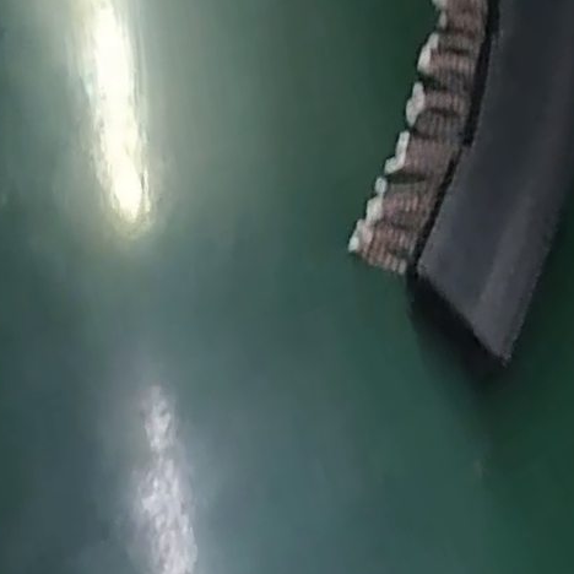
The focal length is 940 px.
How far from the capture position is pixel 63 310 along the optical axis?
257 millimetres

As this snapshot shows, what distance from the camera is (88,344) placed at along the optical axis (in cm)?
26.7

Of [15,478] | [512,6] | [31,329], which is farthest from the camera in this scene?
[512,6]

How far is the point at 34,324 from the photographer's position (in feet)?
0.851

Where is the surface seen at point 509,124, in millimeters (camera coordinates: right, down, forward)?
(69, -50, 294)

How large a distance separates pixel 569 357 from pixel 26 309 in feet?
0.602

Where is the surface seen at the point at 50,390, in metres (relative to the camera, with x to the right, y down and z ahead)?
(-0.070, 0.031, 0.276)

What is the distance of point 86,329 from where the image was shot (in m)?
0.263

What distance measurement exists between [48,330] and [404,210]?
0.371ft

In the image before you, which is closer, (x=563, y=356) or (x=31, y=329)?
(x=31, y=329)

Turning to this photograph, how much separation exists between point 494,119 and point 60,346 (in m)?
0.150

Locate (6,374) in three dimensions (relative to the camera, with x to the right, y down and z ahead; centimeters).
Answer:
(-8.1, 2.5, 26.9)

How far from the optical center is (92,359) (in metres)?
0.271

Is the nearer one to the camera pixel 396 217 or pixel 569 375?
pixel 396 217

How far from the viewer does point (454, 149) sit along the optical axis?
0.957ft

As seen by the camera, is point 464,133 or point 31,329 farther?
point 464,133

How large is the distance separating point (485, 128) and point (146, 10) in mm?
430

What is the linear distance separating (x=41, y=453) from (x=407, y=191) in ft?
0.457

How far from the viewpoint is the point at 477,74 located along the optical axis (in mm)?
310

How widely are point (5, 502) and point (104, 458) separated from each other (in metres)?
0.035

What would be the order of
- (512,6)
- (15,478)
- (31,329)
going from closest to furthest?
1. (31,329)
2. (15,478)
3. (512,6)

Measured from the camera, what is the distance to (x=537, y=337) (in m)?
0.321

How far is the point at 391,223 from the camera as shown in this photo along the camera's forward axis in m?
0.291
